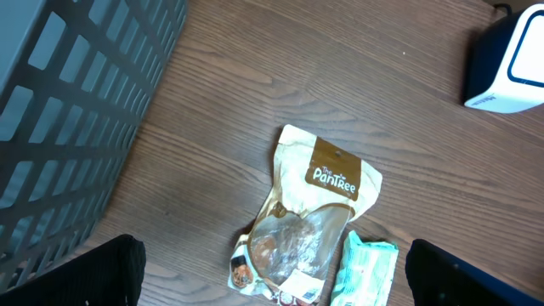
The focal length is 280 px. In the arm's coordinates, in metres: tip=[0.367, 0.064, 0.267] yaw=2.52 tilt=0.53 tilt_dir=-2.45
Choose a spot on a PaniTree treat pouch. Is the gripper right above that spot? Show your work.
PaniTree treat pouch: pixel (327, 184)
Where the gripper would land: (241, 189)
Offset right in the picture: about 0.100 m
Offset up in the picture: about 0.010 m
Picture right, in the arm's axes = (cos(yaw), sin(yaw)) = (cos(2.52), sin(2.52)) = (-0.813, 0.582)
Picture up, in the arm's axes = (-sin(yaw), cos(yaw)) = (-0.582, -0.813)
Move = offset right * picture right + offset up * picture up = 0.100 * (-0.813, 0.582) + 0.010 * (-0.582, -0.813) = (-0.087, 0.050) m
New position = tip + move = (0.367, 0.064) + (-0.087, 0.050) = (0.280, 0.114) m
Distance to move = sqrt((-0.087)^2 + 0.050^2) = 0.100 m
Lined up (within 0.02 m)? 0.100 >= 0.02, so no
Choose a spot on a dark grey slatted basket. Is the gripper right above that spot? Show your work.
Dark grey slatted basket: pixel (86, 52)
Where the gripper would land: (241, 189)
Offset right in the picture: about -0.102 m
Offset up in the picture: about 0.098 m
Picture right, in the arm's axes = (cos(yaw), sin(yaw)) = (cos(2.52), sin(2.52)) = (-0.813, 0.582)
Picture up, in the arm's axes = (-sin(yaw), cos(yaw)) = (-0.582, -0.813)
Move = offset right * picture right + offset up * picture up = -0.102 * (-0.813, 0.582) + 0.098 * (-0.582, -0.813) = (0.026, -0.139) m
New position = tip + move = (0.367, 0.064) + (0.026, -0.139) = (0.393, -0.075) m
Distance to move = sqrt(0.026^2 + (-0.139)^2) = 0.141 m
Lined up (within 0.02 m)? 0.141 >= 0.02, so no
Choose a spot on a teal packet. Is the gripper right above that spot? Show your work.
Teal packet: pixel (361, 288)
Where the gripper would land: (241, 189)
Offset right in the picture: about 0.157 m
Offset up in the picture: about -0.128 m
Picture right, in the arm's axes = (cos(yaw), sin(yaw)) = (cos(2.52), sin(2.52)) = (-0.813, 0.582)
Picture up, in the arm's axes = (-sin(yaw), cos(yaw)) = (-0.582, -0.813)
Move = offset right * picture right + offset up * picture up = 0.157 * (-0.813, 0.582) + (-0.128) * (-0.582, -0.813) = (-0.053, 0.195) m
New position = tip + move = (0.367, 0.064) + (-0.053, 0.195) = (0.314, 0.259) m
Distance to move = sqrt((-0.053)^2 + 0.195^2) = 0.202 m
Lined up (within 0.02 m)? 0.202 >= 0.02, so no
